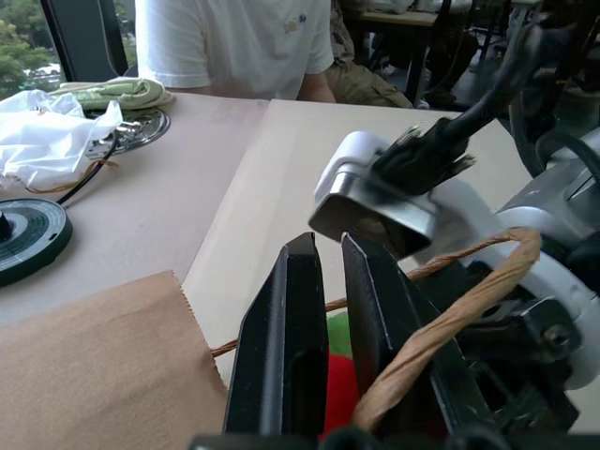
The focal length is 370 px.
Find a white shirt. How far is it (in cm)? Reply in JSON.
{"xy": [248, 49], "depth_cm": 75.6}
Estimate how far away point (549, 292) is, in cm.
12.5
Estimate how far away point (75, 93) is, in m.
0.56
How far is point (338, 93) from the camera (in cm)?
112.6
